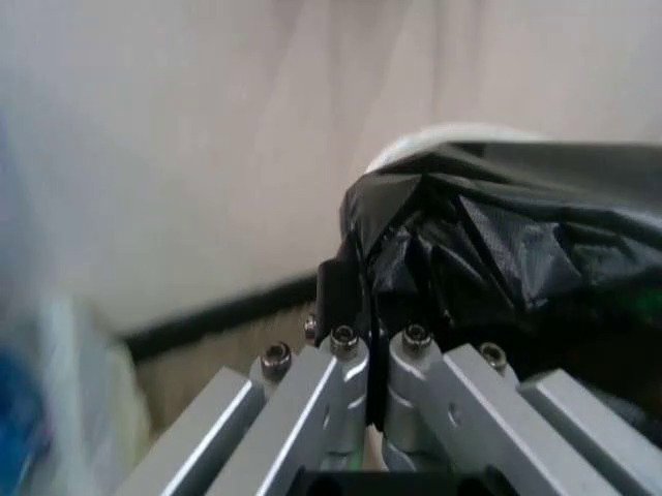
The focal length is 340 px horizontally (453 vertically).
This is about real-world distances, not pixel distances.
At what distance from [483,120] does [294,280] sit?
350 millimetres

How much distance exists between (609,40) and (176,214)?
0.686 m

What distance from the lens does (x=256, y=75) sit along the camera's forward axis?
375 millimetres

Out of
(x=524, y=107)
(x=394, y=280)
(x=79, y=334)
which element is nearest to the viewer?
(x=394, y=280)

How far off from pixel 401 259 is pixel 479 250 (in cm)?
2.5

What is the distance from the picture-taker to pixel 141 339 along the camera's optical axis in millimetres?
473

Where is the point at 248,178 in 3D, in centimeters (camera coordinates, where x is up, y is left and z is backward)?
(6.8, 10.2, -42.6)

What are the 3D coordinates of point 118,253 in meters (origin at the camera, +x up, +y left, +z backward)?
(-0.004, 0.258, -0.407)

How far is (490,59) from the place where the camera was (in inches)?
18.64

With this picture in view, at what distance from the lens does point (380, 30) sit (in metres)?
0.403

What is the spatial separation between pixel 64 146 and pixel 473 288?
0.401 meters

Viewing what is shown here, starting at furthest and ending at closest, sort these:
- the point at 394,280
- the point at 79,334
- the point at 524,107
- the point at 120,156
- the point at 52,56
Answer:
the point at 524,107, the point at 79,334, the point at 120,156, the point at 52,56, the point at 394,280

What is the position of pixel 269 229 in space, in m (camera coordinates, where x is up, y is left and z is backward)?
(0.020, 0.084, -0.472)

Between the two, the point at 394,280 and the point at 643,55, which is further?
the point at 643,55

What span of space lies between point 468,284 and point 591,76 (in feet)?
2.084

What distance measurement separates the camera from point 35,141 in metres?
0.328

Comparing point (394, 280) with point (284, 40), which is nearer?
point (394, 280)

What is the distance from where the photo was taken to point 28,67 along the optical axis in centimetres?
30.1

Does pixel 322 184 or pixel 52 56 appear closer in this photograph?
pixel 52 56

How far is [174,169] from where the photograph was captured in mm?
388

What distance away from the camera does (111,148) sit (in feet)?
1.163

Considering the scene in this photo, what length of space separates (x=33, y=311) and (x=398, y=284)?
48.0 centimetres

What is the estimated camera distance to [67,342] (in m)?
0.434
